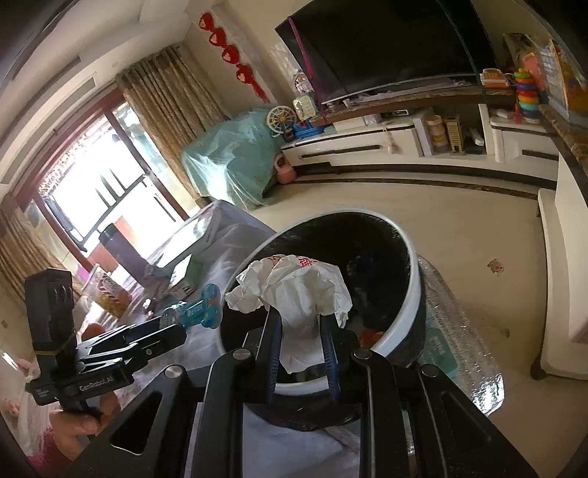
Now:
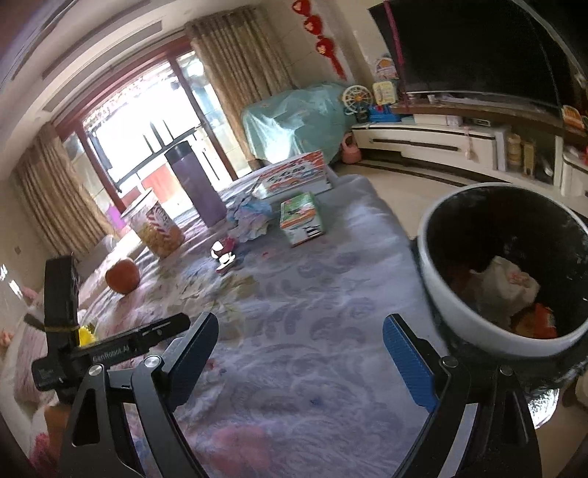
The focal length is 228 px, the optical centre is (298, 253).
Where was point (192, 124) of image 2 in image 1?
[140, 172]
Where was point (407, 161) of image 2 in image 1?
[338, 169]
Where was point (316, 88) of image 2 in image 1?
[244, 117]
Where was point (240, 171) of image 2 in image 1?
[191, 210]
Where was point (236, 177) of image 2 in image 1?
[187, 217]
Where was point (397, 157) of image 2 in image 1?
[328, 167]
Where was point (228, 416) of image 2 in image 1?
hidden
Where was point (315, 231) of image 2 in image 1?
[189, 289]
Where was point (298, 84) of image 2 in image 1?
[229, 114]
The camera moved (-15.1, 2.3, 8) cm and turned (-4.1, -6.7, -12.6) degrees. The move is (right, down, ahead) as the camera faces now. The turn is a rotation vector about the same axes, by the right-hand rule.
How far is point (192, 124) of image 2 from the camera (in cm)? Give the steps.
Match in image 1: (140, 172)
Lens distortion: too large to triangulate
Depth by eye: about 243.8 cm
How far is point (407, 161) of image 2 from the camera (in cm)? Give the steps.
Match in image 1: (338, 169)
Lens distortion: too large to triangulate
Depth by eye: about 122.8 cm
